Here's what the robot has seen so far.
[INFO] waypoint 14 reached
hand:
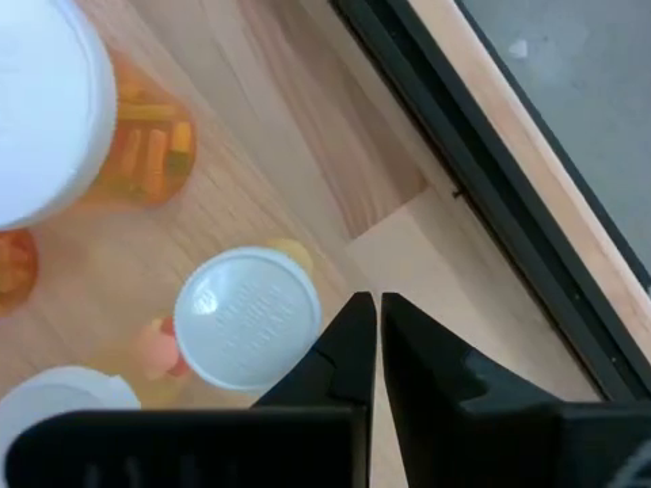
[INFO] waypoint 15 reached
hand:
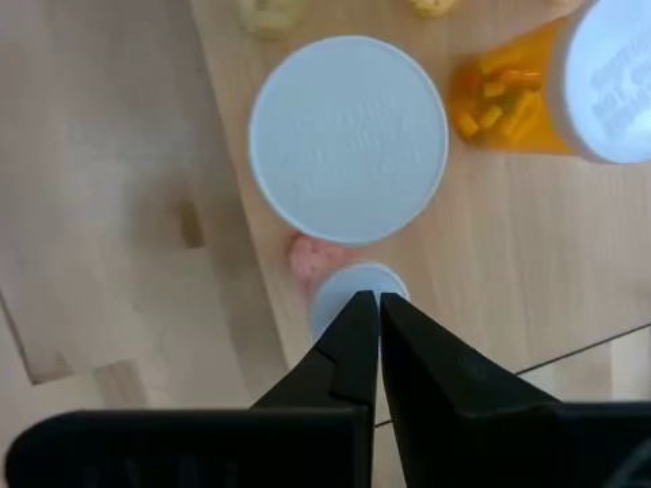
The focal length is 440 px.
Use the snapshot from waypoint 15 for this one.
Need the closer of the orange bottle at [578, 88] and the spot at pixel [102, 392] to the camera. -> The orange bottle at [578, 88]
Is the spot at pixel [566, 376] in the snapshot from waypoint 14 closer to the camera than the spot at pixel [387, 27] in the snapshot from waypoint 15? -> No
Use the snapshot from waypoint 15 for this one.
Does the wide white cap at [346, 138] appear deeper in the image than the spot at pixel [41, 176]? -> No
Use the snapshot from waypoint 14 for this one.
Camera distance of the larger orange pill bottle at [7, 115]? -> 7.2cm
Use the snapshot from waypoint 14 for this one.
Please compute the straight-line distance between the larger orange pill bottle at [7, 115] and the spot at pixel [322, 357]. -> 6.4cm
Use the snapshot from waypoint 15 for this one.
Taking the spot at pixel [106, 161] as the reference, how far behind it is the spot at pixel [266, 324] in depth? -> 2.8cm
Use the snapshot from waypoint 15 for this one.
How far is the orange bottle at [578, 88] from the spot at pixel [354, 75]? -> 5.7cm
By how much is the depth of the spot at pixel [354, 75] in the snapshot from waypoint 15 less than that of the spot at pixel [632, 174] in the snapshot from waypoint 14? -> 91.5cm
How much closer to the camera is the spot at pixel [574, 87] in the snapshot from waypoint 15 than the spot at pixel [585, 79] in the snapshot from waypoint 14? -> 89.3cm
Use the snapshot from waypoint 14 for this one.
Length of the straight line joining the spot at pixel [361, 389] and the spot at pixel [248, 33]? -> 16.4cm
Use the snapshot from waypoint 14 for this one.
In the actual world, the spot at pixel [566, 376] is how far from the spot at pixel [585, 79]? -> 105.4cm
